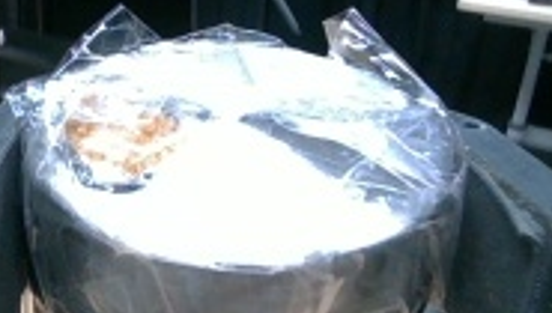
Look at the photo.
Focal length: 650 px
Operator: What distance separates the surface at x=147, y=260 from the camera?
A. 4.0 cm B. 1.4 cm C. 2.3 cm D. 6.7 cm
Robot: D
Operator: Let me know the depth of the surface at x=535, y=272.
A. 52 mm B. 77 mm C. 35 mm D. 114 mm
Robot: B
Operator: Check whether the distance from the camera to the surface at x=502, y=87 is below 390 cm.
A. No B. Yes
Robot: B
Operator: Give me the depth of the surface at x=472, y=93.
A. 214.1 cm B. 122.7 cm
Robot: A
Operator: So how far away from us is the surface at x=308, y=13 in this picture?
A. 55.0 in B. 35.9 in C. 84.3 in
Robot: C
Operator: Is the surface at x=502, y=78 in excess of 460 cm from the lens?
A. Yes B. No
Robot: B
